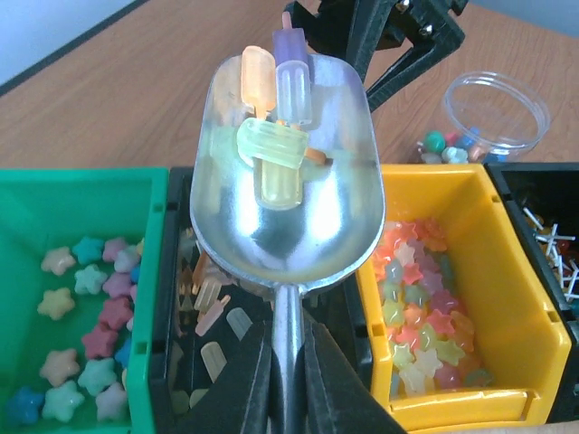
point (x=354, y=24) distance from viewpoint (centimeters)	19
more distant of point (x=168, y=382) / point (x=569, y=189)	point (x=569, y=189)
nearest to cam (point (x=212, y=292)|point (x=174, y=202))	point (x=174, y=202)
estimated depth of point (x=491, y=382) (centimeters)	25
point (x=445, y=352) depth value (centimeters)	27
